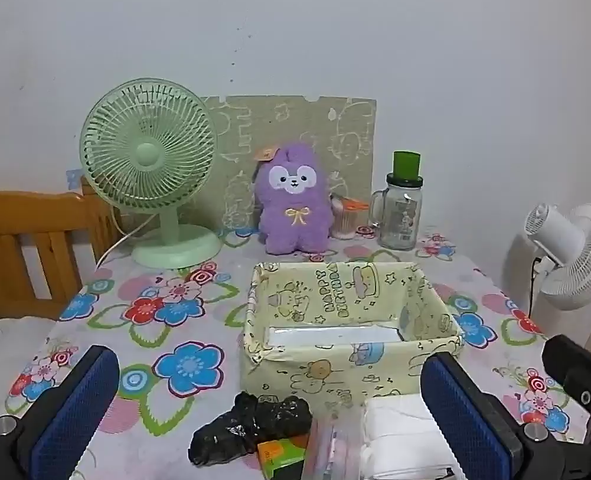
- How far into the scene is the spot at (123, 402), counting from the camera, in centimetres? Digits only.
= 32.7
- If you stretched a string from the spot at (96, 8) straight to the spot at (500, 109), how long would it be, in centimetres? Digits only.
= 96.5
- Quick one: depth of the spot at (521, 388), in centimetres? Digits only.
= 34.7
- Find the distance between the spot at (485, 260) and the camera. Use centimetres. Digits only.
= 91.9
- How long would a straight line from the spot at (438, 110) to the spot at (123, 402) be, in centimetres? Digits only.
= 81.4
